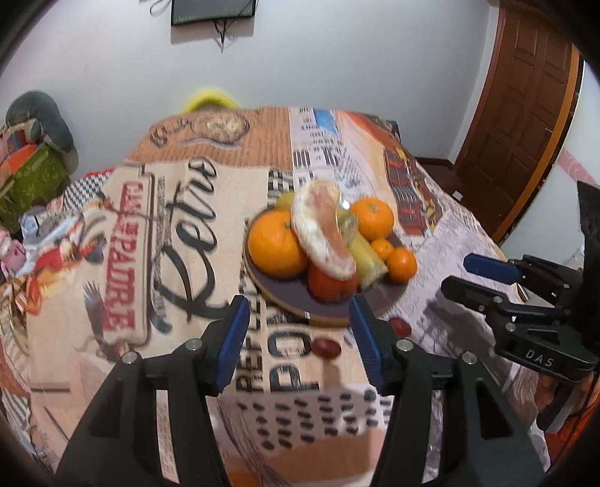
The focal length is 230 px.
**Question:** How long would a straight line from the point at [484, 197] to the point at [363, 334] be? Give it in centimeters. Return JSON.
**Answer:** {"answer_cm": 216.6}

**Question:** Looking at this photo, what's the depth of the point at [393, 290]? Give it in centimeters. Return JSON.
**Answer:** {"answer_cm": 22.9}

**Question:** What's nearer the camera in this picture, the point at [447, 228] or the point at [242, 90]? Return JSON.
**Answer:** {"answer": "point at [447, 228]"}

**Question:** Please tell me the depth of the point at [365, 321] as seen from the camera. Give it in centimeters. Return JSON.
**Answer:** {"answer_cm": 9.3}

